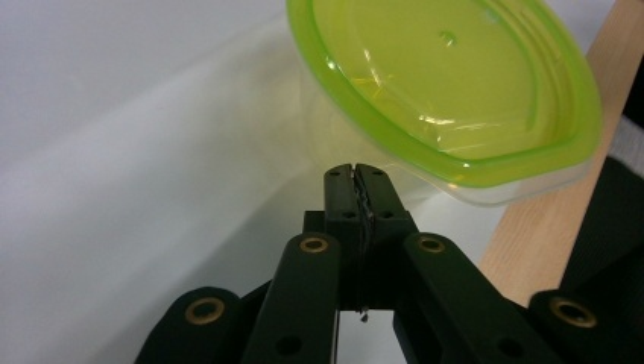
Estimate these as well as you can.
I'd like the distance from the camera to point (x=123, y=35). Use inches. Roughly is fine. Point (x=123, y=35) sits about 6 inches away.
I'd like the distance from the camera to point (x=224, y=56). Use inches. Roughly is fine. Point (x=224, y=56) sits about 6 inches away.
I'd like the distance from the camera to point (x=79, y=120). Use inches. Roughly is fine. Point (x=79, y=120) sits about 5 inches away.
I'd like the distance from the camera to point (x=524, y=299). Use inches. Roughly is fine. Point (x=524, y=299) sits about 6 inches away.
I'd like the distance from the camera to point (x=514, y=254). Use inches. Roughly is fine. Point (x=514, y=254) sits about 7 inches away.
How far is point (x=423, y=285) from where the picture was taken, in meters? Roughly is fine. It's 0.06 meters away.
